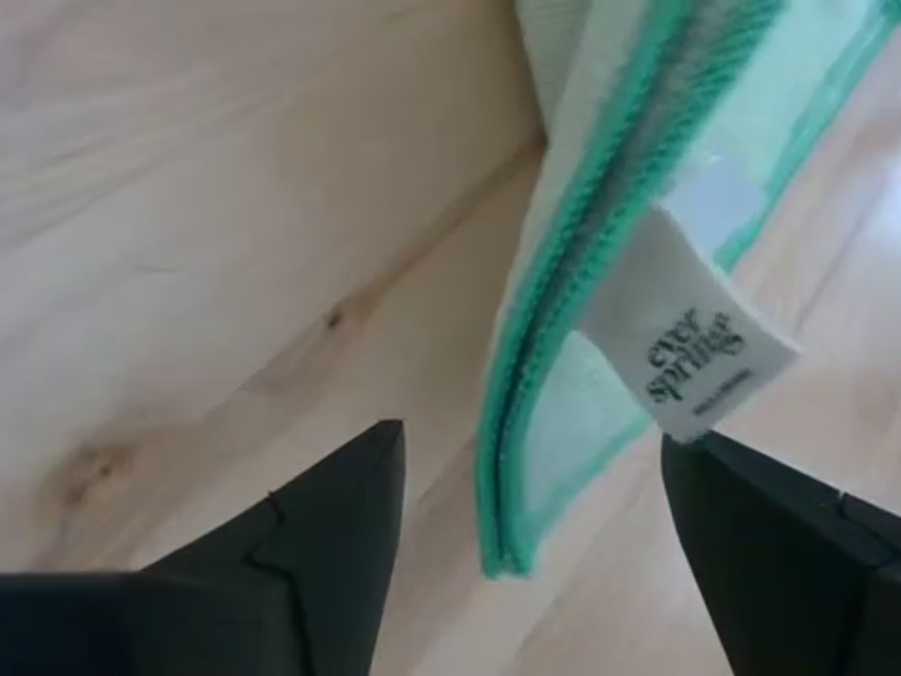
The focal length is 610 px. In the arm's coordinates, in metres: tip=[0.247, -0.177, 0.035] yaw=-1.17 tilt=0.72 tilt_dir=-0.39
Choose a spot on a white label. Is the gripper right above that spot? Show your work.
White label: at (699, 352)
Where the gripper would land: (425, 443)
Error right in the image ≈ 0.001 m
Error up in the image ≈ 0.014 m
Image right, in the arm's axes = (cos(yaw), sin(yaw)) = (cos(-1.17), sin(-1.17)) = (0.390, -0.921)
Image up, in the arm's axes = (-sin(yaw), cos(yaw)) = (0.921, 0.390)
Move = error right × image right + error up × image up = 0.001 × (0.390, -0.921) + 0.014 × (0.921, 0.390) = (0.013, 0.005) m
New position = tip + move = (0.247, -0.177) + (0.013, 0.005) = (0.260, -0.172) m
Length of the move = √(0.013² + 0.005²) = 0.014 m
Lined up (within 0.02 m)? 0.014 < 0.02, so yes
